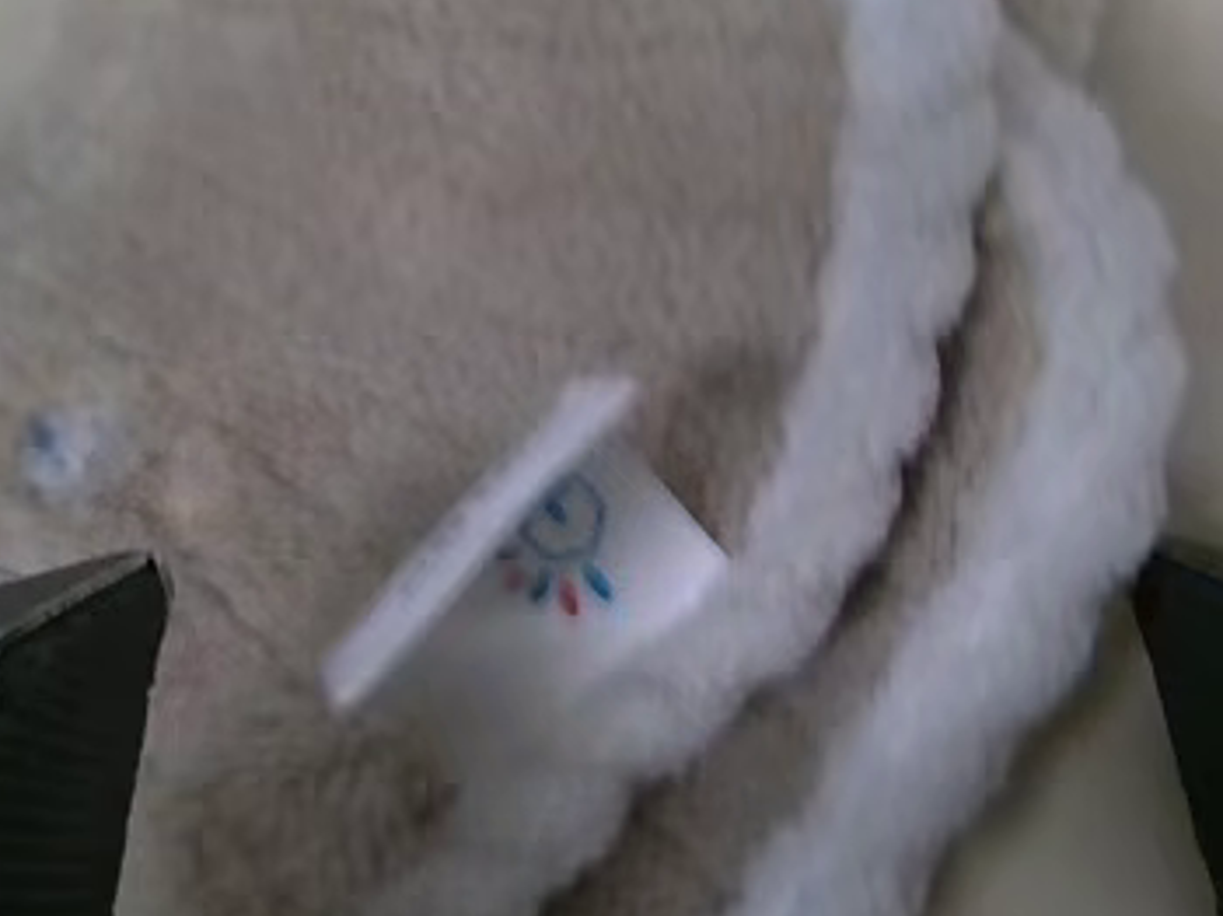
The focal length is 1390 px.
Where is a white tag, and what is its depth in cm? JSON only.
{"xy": [574, 557], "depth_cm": 10.1}
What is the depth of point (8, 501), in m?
0.15
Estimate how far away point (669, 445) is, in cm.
10.2
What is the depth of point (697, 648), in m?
0.09
